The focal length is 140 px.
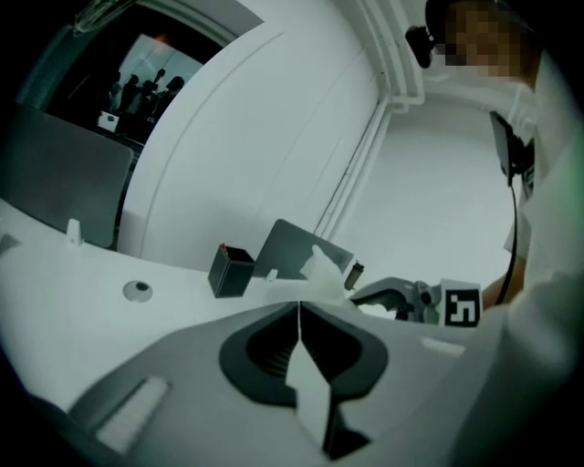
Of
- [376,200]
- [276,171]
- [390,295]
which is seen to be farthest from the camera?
[376,200]

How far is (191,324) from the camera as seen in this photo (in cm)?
19.9

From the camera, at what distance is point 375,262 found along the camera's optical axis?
98.0cm

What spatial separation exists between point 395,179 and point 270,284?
131.4 centimetres

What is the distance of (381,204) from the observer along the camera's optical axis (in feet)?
3.457

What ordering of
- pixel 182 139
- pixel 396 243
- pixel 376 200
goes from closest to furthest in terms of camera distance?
1. pixel 182 139
2. pixel 396 243
3. pixel 376 200

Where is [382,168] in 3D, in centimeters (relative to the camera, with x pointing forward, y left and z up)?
(111.6, -84.7, 62.4)

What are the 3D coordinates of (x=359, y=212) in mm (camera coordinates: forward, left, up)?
(1155, -586, 190)

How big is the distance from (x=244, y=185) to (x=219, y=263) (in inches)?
14.38

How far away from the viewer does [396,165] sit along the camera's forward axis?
104.2 centimetres

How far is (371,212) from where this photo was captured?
3.582ft

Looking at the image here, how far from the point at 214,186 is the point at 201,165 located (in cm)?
9.4

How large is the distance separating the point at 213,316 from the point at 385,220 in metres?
1.230

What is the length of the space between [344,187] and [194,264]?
3.465ft

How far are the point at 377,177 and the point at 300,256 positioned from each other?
111.4 cm

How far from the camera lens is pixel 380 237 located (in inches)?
39.54

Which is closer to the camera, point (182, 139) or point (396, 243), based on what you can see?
point (182, 139)

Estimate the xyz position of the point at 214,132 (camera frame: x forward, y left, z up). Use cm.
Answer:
(38.0, 27.8, 35.4)

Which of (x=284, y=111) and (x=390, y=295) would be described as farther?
(x=284, y=111)

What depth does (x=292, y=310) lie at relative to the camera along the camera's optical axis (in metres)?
0.095

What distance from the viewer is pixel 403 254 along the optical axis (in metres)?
0.868

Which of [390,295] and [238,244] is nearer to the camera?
[390,295]

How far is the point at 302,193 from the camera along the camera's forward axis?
0.802m
